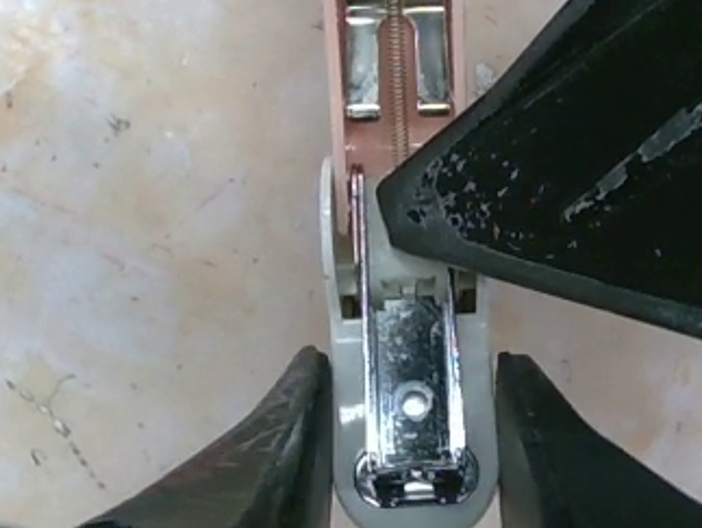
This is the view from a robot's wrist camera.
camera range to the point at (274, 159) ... 20.1 centimeters.
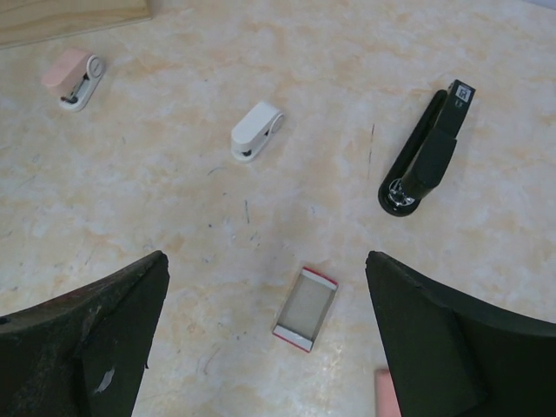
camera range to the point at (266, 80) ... 38.0 centimeters.
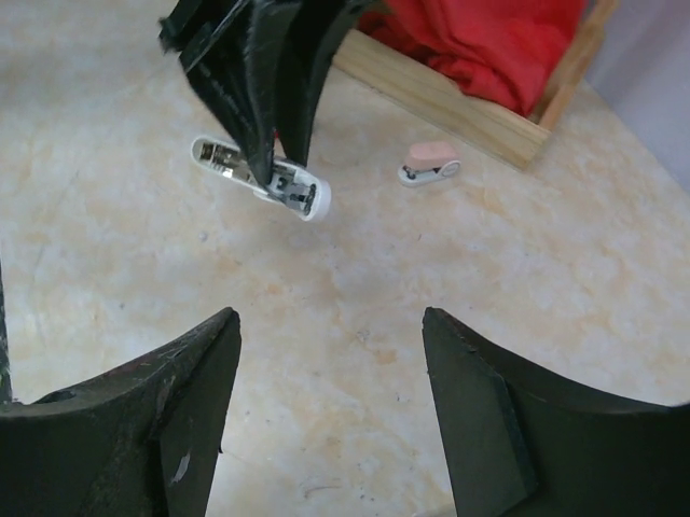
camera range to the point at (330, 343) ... 35.7 centimeters.
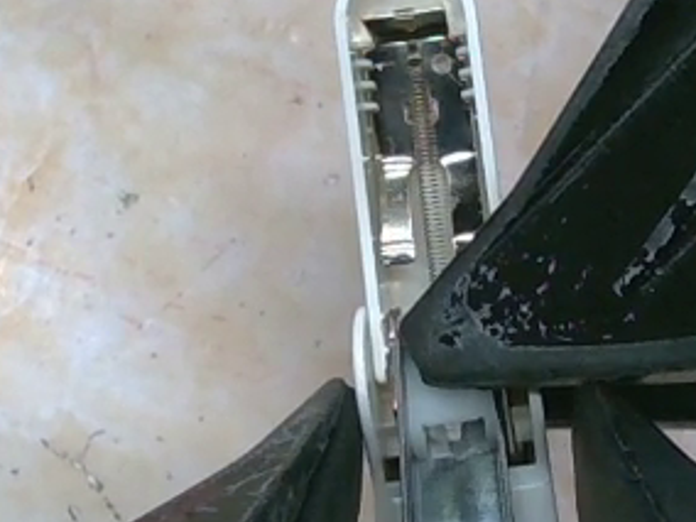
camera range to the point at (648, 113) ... 12.5 centimeters.
